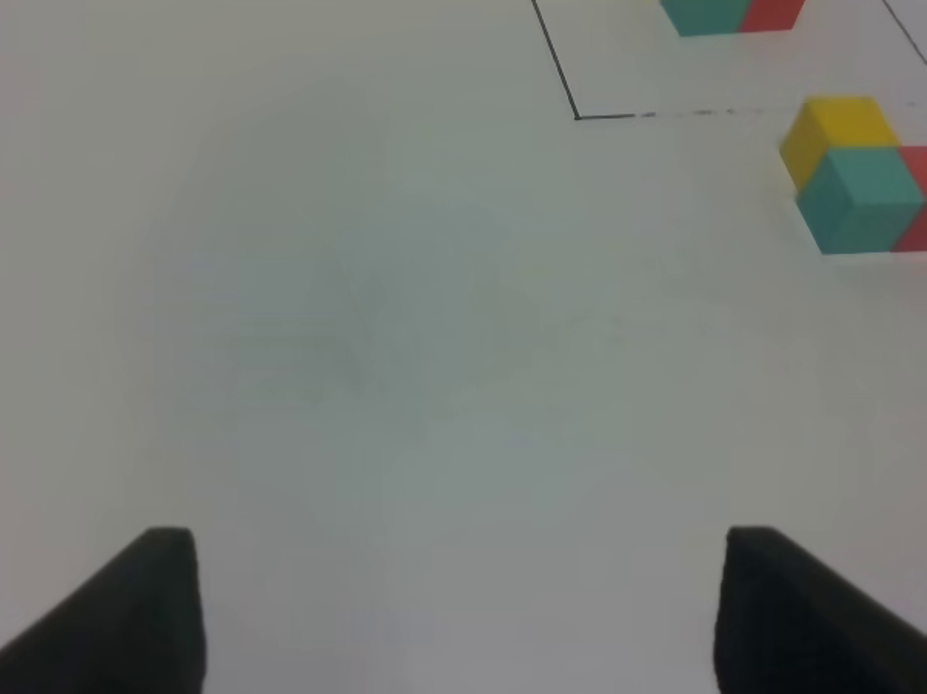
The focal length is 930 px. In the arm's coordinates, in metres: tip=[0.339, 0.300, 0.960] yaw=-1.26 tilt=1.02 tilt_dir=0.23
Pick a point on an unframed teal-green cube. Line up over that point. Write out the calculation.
Unframed teal-green cube: pixel (864, 196)
Spot straight below the gripper: below the picture
Gap right in the picture ~ 0.231 m
Gap up in the picture ~ 0.268 m
Picture right, in the arm's axes = (cos(yaw), sin(yaw)) = (cos(-1.26), sin(-1.26)) = (0.306, -0.952)
Picture up, in the arm's axes = (-sin(yaw), cos(yaw)) = (0.952, 0.306)
Move = gap right * picture right + gap up * picture up = 0.231 * (0.306, -0.952) + 0.268 * (0.952, 0.306) = (0.326, -0.138) m
Target = tip + move = (0.339, 0.300) + (0.326, -0.138) = (0.665, 0.162) m
Distance to move = sqrt(0.326**2 + (-0.138)**2) = 0.354 m
Lined up to begin with (within 0.02 m)? 0.354 >= 0.02, so no
